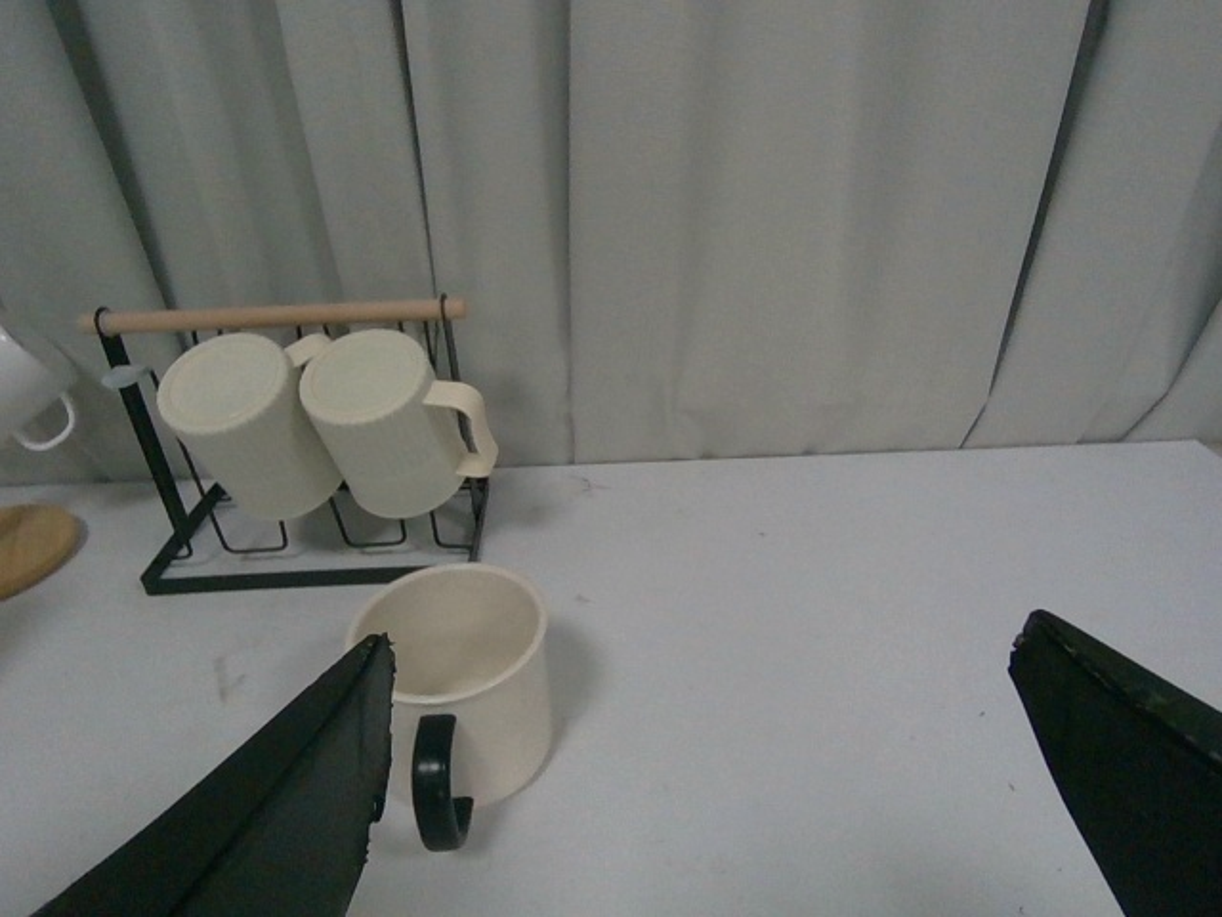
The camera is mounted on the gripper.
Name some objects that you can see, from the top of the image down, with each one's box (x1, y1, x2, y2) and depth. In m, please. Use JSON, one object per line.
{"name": "gray curtain", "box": [0, 0, 1222, 481], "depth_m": 0.520}
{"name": "black metal dish rack", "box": [88, 294, 491, 594], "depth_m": 0.498}
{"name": "white cup", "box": [0, 327, 76, 451], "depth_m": 0.481}
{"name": "white cup", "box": [300, 329, 498, 518], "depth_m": 0.440}
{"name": "white cup", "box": [157, 332, 342, 520], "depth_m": 0.424}
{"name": "round wooden coaster", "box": [0, 504, 80, 600], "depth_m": 0.570}
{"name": "white cup", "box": [346, 564, 552, 850], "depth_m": 0.321}

